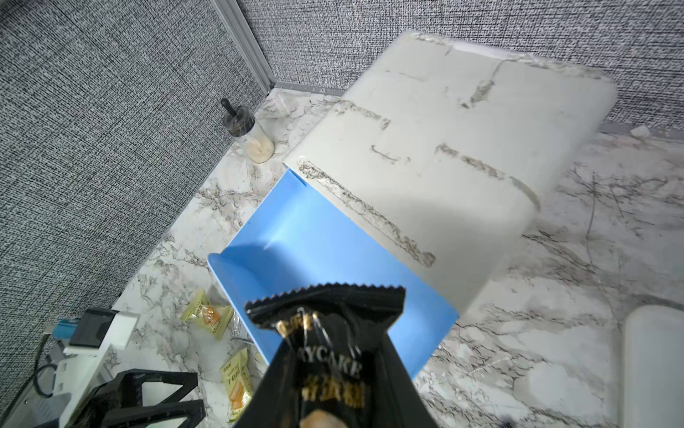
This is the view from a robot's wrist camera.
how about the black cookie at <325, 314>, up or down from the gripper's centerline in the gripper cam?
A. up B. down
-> A. up
